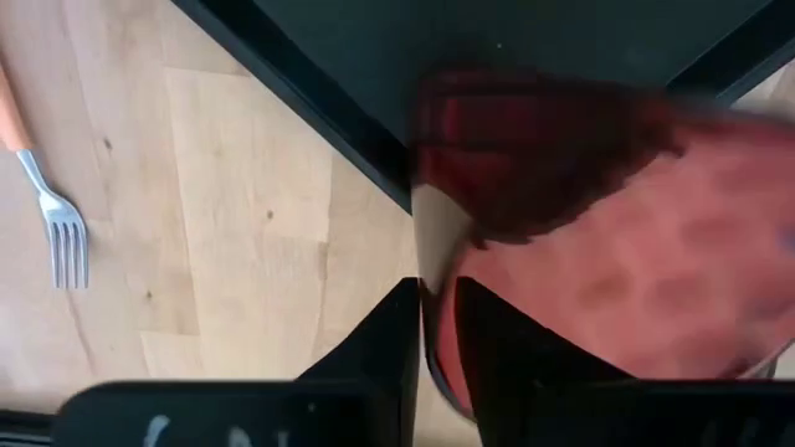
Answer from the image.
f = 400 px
The fork lies to the gripper's left.
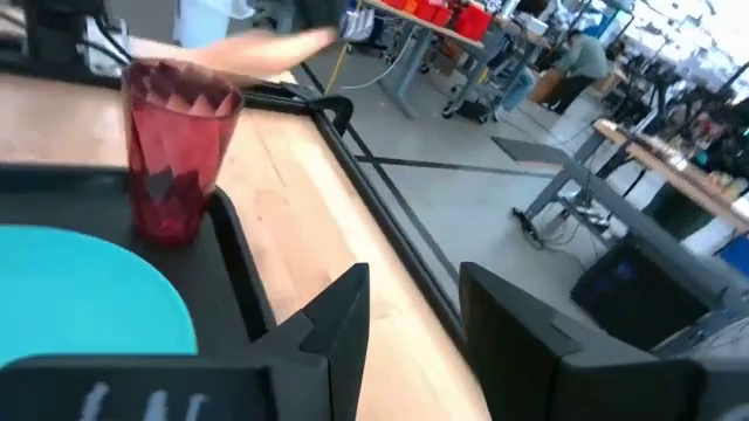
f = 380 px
The cup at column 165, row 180 lies to the gripper's left.
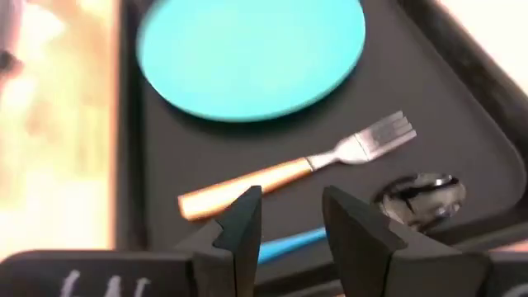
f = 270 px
The fork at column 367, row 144 lies to the gripper's right.
